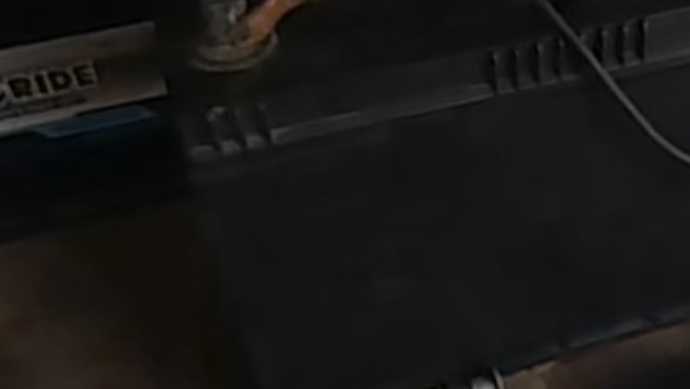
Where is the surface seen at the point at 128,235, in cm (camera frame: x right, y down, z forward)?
(-11.9, 2.3, 65.6)

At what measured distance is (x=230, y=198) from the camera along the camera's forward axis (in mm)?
440

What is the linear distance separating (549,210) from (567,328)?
0.308ft

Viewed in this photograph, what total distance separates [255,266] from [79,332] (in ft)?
0.604

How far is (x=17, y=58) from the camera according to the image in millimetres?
604

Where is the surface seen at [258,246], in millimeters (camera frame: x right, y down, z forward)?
(-33, 21, 458)

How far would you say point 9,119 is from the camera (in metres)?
0.626

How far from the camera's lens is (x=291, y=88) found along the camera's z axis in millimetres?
415

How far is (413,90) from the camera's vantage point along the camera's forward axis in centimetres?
42.1

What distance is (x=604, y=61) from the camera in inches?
16.82

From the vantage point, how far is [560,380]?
0.550 m

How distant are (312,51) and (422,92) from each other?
43 millimetres

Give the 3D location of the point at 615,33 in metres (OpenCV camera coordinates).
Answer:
(0.106, -0.064, 0.424)

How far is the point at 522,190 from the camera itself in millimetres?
467

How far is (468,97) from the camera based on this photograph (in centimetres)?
42.3
